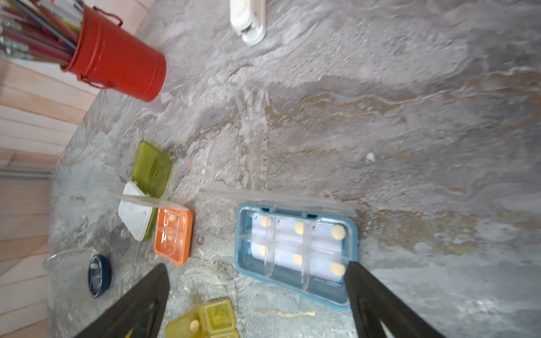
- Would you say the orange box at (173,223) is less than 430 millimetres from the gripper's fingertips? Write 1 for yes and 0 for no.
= 1
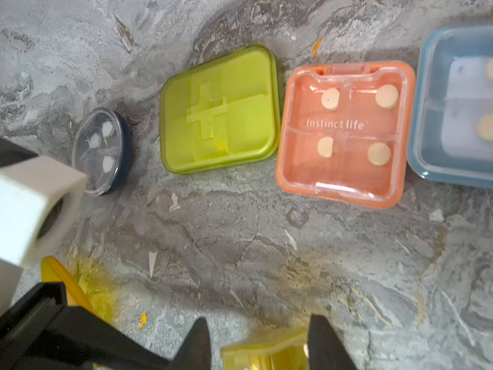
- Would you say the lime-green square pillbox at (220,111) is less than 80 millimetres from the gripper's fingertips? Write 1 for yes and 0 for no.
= 0
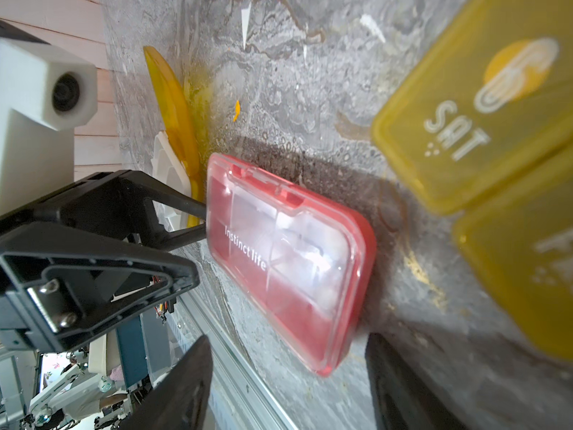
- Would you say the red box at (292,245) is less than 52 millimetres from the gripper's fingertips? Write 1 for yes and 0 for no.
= 1
